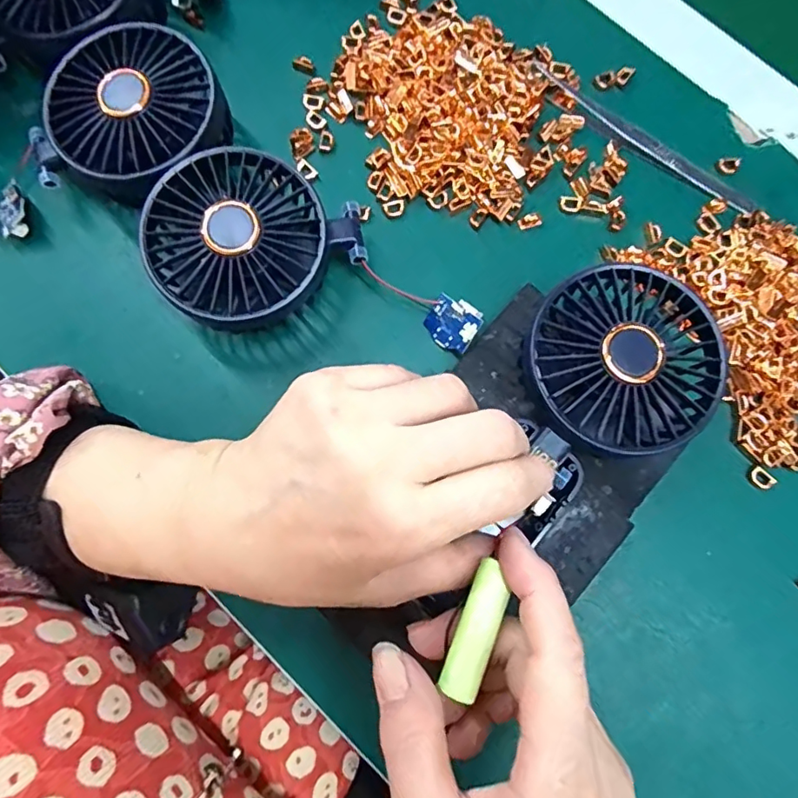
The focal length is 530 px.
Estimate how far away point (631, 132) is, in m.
0.311
